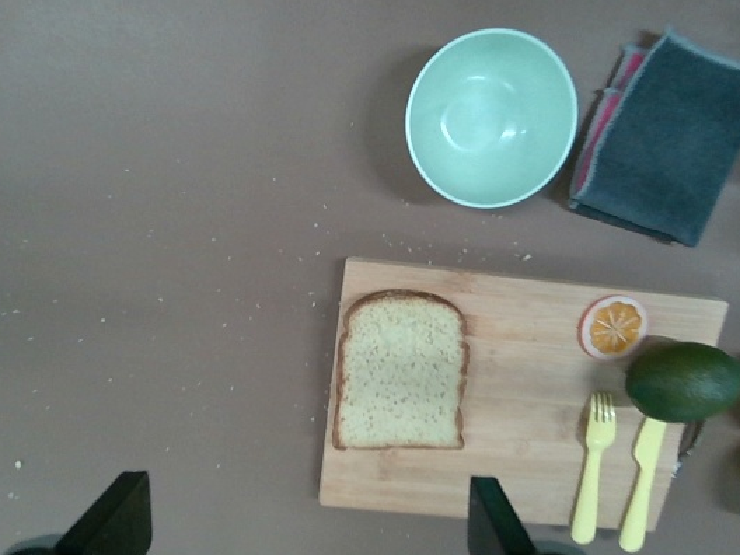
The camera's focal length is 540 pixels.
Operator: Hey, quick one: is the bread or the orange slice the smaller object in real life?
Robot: orange slice
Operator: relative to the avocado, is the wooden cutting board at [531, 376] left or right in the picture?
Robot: left
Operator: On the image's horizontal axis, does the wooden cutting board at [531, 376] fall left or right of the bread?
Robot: right
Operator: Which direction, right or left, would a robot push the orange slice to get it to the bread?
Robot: left
